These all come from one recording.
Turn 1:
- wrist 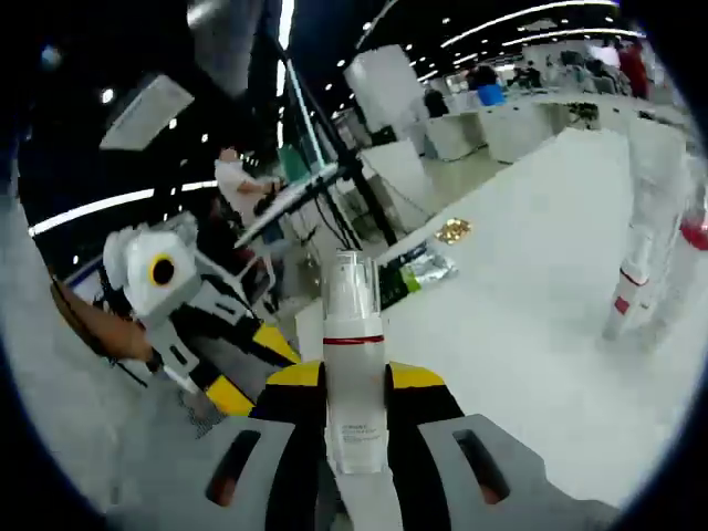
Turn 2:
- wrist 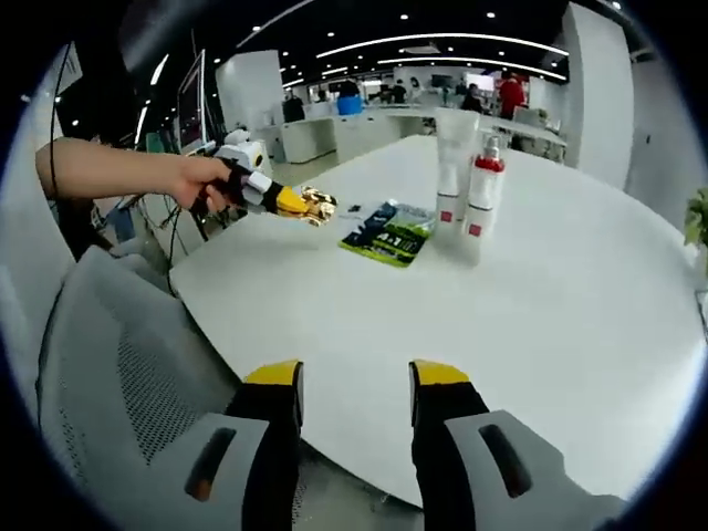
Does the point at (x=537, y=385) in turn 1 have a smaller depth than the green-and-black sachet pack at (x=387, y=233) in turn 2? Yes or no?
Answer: Yes.
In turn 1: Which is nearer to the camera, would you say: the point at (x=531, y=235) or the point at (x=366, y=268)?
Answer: point at (x=366, y=268)
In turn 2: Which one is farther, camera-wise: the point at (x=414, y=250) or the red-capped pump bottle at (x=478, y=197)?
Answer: point at (x=414, y=250)
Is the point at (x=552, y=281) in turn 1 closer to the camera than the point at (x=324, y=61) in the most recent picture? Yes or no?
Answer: Yes.
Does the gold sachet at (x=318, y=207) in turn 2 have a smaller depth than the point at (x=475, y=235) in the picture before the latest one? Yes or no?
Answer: Yes.
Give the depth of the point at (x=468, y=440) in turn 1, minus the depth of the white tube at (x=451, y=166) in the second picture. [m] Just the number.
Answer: -0.203
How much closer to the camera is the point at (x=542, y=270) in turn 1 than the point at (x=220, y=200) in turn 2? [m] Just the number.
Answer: 0.068
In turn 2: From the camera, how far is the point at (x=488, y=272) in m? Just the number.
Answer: 0.264
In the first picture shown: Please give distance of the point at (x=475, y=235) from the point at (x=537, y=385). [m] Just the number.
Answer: 0.314
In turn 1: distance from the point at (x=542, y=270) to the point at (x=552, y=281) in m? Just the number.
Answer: 0.027
